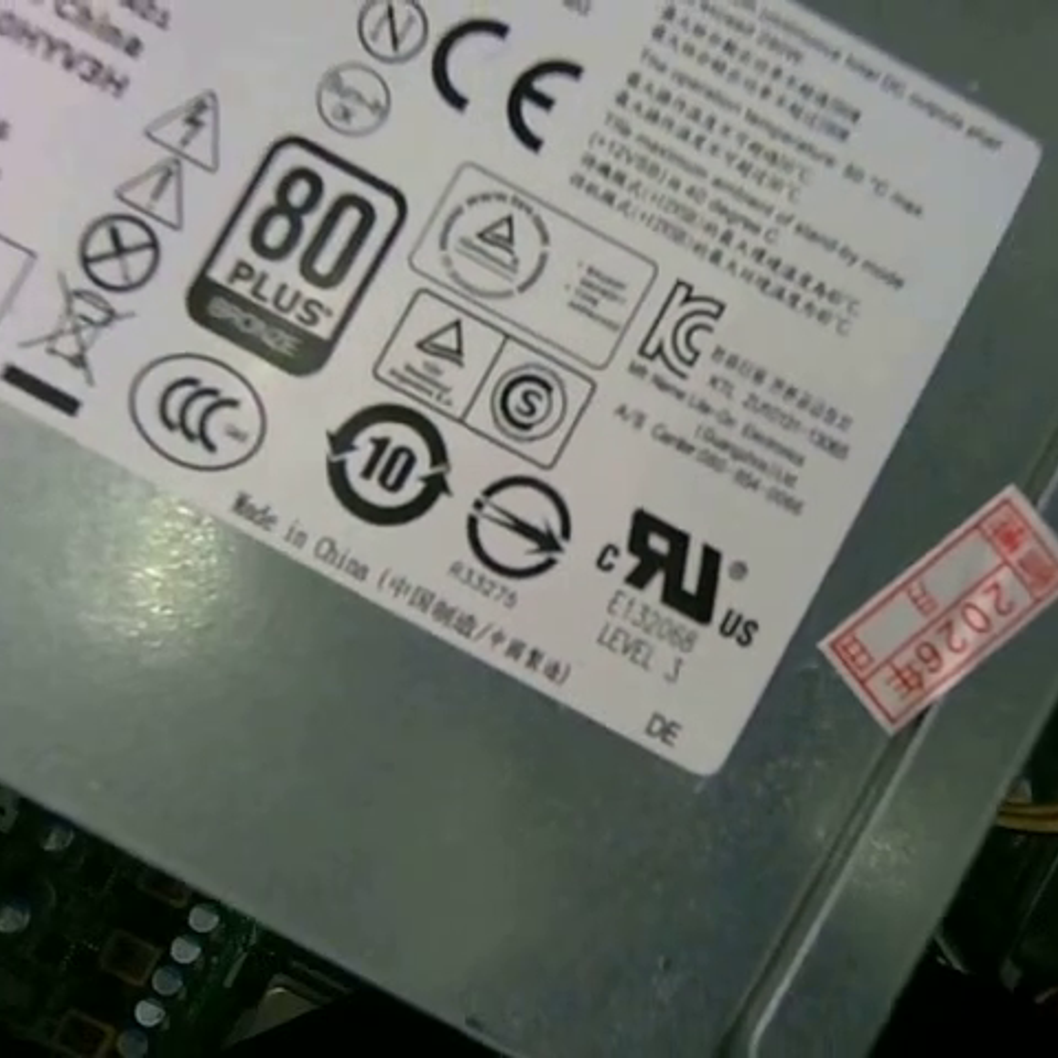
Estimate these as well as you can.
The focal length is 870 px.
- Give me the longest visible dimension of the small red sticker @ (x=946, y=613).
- About 0.6 in.
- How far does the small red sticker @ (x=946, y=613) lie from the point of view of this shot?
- Roughly 2.0 in.
